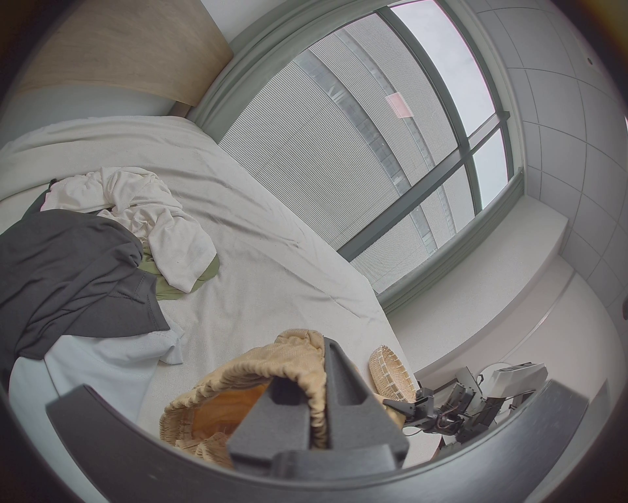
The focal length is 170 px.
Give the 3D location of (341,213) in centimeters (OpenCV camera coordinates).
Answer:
(23.8, -31.3, 135.9)

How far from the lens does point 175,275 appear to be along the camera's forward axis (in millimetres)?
231

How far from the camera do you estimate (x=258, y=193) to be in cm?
85.8

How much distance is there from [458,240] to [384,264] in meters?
0.867

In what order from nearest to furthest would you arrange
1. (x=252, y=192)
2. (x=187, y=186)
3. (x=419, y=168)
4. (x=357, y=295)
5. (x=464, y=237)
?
1. (x=187, y=186)
2. (x=252, y=192)
3. (x=357, y=295)
4. (x=419, y=168)
5. (x=464, y=237)

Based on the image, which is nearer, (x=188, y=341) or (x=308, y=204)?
(x=188, y=341)

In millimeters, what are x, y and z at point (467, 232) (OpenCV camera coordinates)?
(1650, -197, 1399)

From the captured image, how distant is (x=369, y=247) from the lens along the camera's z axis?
4.794ft

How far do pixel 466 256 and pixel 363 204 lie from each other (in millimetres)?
1476

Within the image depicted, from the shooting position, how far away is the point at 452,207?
1.350 m

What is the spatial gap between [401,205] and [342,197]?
53.8cm

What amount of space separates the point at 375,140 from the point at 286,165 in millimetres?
682

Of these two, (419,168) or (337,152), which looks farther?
(419,168)

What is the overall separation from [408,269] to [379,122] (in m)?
1.436

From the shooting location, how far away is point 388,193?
4.350ft

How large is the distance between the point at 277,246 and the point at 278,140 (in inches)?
31.73

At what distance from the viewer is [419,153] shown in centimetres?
115.5

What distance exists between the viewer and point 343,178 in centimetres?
120.3

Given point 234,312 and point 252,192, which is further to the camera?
point 252,192

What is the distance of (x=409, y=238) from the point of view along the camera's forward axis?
1.468 meters

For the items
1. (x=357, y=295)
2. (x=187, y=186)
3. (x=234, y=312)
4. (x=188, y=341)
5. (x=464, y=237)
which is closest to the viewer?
(x=188, y=341)

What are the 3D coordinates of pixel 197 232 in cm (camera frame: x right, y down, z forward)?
(-24.1, -4.1, 31.1)

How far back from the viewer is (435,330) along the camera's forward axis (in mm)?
1446
